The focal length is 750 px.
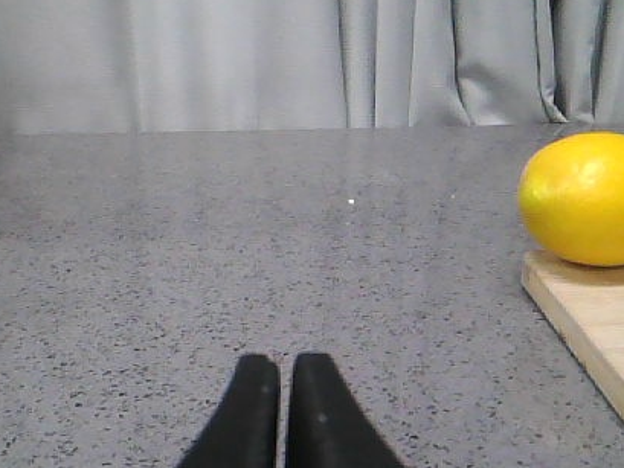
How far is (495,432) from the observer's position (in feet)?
0.959

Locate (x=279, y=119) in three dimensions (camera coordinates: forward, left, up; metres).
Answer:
(0.710, 0.031, 0.109)

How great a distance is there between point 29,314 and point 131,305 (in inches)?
1.97

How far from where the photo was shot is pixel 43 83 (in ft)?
2.237

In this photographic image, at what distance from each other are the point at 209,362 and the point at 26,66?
17.72 inches

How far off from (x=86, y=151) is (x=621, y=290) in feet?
1.502

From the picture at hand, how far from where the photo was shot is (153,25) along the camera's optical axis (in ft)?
2.254

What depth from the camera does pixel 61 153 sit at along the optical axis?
2.114 feet

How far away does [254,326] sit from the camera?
1.200ft

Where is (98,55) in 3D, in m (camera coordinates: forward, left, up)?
(0.679, 0.196, 0.164)

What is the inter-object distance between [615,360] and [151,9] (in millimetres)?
530

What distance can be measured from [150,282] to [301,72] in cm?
34.2

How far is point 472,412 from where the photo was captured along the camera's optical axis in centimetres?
30.3

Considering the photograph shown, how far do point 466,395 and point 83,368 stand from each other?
0.164m

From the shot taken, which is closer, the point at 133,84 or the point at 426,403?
the point at 426,403

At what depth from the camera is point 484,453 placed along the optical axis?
28.1 cm

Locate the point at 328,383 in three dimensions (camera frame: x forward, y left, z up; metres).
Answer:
(0.103, -0.002, -0.020)

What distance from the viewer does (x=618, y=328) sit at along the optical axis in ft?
1.075

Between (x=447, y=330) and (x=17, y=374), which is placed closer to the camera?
(x=17, y=374)

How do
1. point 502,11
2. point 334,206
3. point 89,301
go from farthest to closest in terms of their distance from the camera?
1. point 502,11
2. point 334,206
3. point 89,301

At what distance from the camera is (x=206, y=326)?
36.6cm

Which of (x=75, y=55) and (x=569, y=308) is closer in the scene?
(x=569, y=308)

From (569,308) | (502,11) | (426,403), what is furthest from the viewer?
(502,11)
